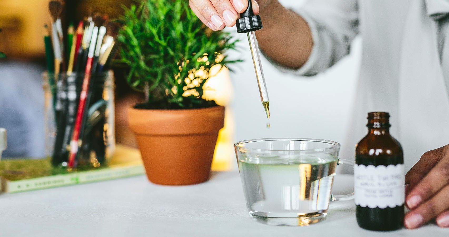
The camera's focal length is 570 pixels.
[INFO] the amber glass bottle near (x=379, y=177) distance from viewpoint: 46 cm.
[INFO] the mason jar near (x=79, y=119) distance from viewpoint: 70 cm.
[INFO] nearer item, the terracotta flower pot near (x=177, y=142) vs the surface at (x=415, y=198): The surface at (x=415, y=198).
